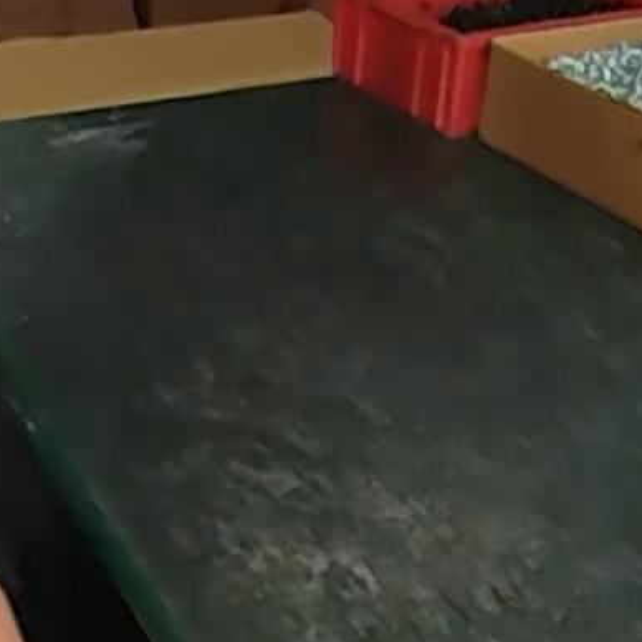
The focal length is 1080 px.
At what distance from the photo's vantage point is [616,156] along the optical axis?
517 millimetres

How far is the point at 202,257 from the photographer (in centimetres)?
46.3

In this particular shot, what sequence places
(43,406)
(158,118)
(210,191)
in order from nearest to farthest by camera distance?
1. (43,406)
2. (210,191)
3. (158,118)

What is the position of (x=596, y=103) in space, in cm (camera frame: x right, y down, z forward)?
(13.5, -10.7, 52.6)

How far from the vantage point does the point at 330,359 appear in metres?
0.394

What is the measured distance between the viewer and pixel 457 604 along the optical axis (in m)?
0.299

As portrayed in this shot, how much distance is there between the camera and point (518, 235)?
50.0cm

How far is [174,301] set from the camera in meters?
0.430

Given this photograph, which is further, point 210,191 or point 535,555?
point 210,191

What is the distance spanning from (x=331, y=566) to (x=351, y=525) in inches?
0.74

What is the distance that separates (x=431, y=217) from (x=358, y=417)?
167mm

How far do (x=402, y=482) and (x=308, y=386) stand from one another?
57 millimetres

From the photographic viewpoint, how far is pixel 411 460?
35.0cm

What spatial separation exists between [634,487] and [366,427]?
0.089 meters

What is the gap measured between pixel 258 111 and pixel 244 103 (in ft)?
0.057

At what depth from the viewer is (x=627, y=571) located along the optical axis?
314 millimetres

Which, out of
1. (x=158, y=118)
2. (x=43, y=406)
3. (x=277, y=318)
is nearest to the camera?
(x=43, y=406)

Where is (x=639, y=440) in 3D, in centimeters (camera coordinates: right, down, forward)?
(10.9, 4.1, 36.9)

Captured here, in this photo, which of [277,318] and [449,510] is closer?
[449,510]

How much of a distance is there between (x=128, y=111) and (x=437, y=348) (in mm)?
280

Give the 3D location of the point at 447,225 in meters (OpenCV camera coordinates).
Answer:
(0.059, -0.044, 0.501)

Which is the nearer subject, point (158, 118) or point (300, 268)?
point (300, 268)

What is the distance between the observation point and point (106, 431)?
0.356 metres
